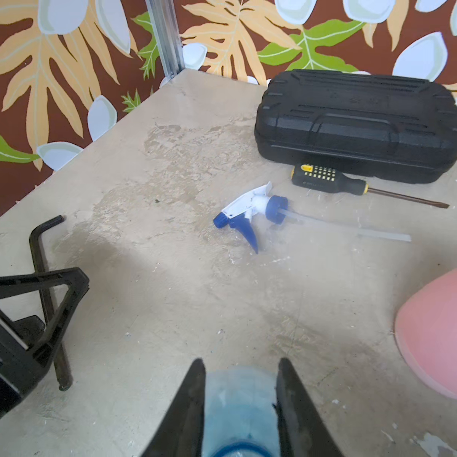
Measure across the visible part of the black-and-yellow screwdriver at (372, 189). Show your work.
Physical size ≈ 19.4 cm
Edges: (292, 173), (448, 204)
Size in pixels = √((448 − 292)² + (204 − 173)²) = 159 px
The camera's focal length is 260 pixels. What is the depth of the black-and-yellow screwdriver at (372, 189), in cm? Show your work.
Distance from the camera = focal length × physical size / size in pixels = 260 × 19.4 / 159 = 31.7 cm
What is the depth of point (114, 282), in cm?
28.7
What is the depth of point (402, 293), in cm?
26.1
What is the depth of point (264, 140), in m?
0.347
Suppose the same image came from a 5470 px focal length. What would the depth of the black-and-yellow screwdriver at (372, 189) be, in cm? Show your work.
Distance from the camera = focal length × physical size / size in pixels = 5470 × 19.4 / 159 = 667.4 cm
